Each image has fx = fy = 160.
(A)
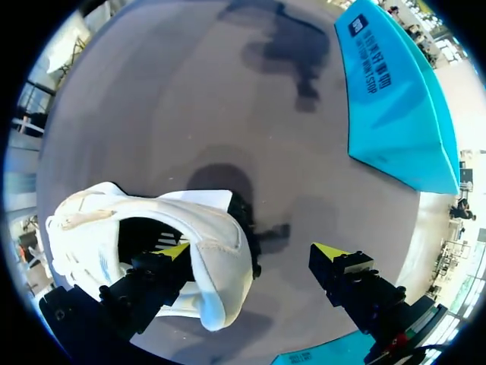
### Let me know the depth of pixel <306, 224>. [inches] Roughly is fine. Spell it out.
Seven inches

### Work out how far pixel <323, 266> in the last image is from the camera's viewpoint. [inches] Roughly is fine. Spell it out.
Three inches

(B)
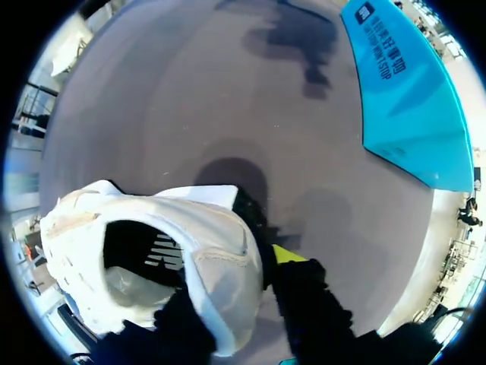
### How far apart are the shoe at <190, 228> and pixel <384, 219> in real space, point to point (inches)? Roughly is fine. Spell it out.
Ten inches

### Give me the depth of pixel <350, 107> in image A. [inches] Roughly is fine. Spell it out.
Seven inches

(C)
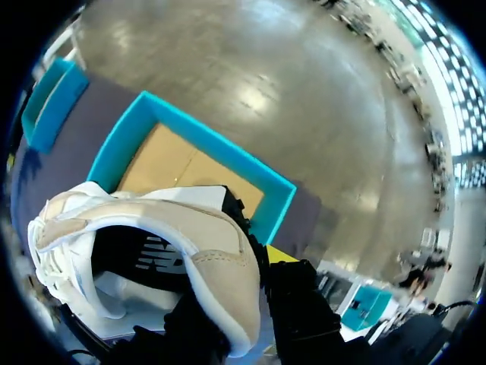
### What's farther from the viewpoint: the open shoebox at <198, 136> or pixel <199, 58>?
Pixel <199, 58>

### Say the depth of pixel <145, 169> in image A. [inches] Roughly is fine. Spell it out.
Six inches

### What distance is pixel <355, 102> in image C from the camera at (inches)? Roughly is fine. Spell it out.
Seventy-five inches

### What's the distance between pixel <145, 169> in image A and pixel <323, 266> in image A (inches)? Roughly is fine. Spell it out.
Seven inches

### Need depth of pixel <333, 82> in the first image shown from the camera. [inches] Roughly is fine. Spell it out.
Seven inches

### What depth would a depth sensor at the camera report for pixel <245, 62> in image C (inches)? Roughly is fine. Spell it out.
Fifty-one inches

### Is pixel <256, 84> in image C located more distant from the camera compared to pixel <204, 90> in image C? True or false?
True

